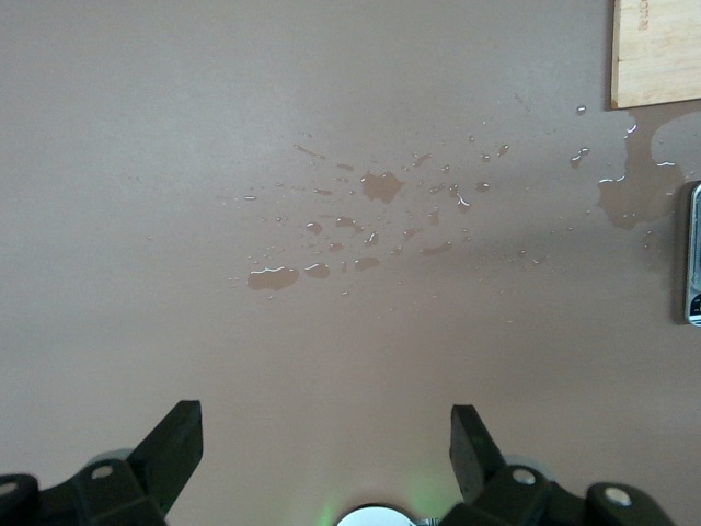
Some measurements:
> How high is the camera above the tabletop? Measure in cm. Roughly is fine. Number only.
58
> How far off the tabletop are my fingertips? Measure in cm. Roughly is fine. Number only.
43
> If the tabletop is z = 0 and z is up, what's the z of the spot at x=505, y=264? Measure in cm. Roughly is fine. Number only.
0
